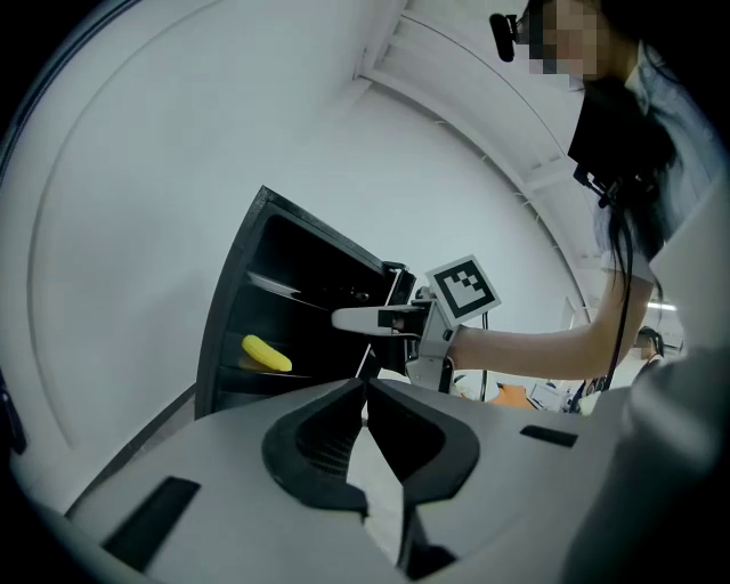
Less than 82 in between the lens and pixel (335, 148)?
Yes
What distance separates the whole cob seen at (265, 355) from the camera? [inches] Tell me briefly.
The whole cob seen at (265, 355) sits about 16.3 in away.
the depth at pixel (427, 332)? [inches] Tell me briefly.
Around 6.3 in.
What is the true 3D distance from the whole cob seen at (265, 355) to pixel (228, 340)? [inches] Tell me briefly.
That's roughly 8.3 in.
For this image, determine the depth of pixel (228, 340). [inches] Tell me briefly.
That's 19.2 in.
